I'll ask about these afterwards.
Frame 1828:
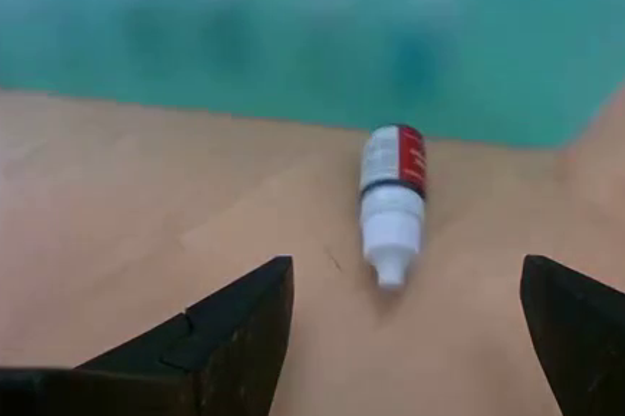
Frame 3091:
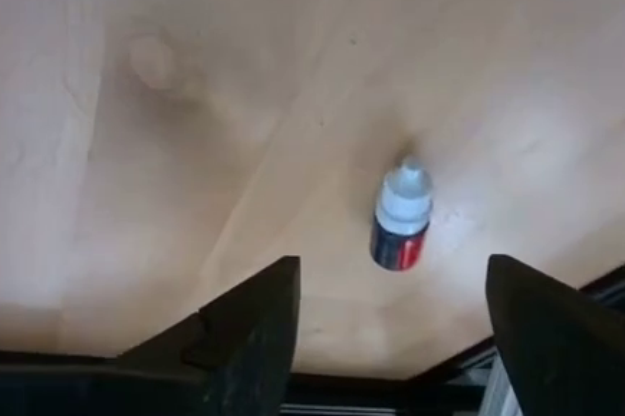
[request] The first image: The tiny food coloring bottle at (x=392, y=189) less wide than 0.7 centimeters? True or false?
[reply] False
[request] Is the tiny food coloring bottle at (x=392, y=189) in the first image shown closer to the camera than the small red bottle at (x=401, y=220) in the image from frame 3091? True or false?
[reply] True
